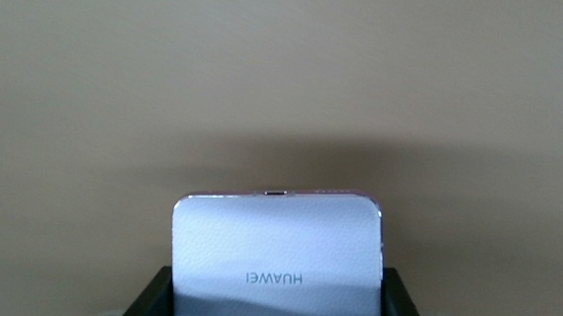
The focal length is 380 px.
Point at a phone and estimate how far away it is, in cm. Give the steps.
Location: (278, 269)
Endpoints: (173, 279), (381, 279)
Size in the image = 381 − 173 = 208 px
Physical size ≈ 7.1 cm
Depth = focal length × physical size ÷ size in the image = 380 × 7.1 ÷ 208 = 13.0 cm
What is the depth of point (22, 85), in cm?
20.6
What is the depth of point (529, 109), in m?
0.21
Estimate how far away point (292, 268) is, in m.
0.13
